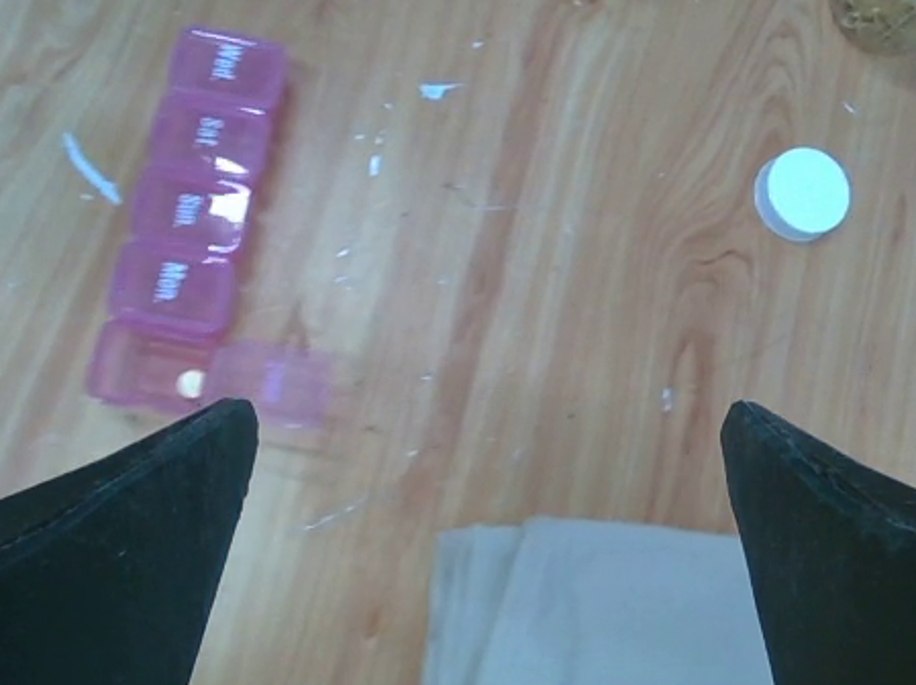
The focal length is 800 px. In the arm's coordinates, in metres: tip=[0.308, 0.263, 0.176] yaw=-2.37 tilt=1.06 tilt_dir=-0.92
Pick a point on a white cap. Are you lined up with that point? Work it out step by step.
White cap: at (800, 190)
Going straight down, the gripper lands at: (414, 445)
Offset right in the picture ≈ 0.162 m
Offset up in the picture ≈ 0.109 m
Picture right, in the arm's axes = (cos(yaw), sin(yaw)) = (cos(-2.37), sin(-2.37)) = (-0.717, -0.697)
Picture up, in the arm's axes = (-sin(yaw), cos(yaw)) = (0.697, -0.717)
Move = offset right × picture right + offset up × picture up = 0.162 × (-0.717, -0.697) + 0.109 × (0.697, -0.717) = (-0.040, -0.191) m
New position = tip + move = (0.308, 0.263) + (-0.040, -0.191) = (0.268, 0.072) m
Length of the move = √((-0.040)² + (-0.191)²) = 0.195 m
Lined up (within 0.02 m)? 0.195 ≥ 0.02, so no
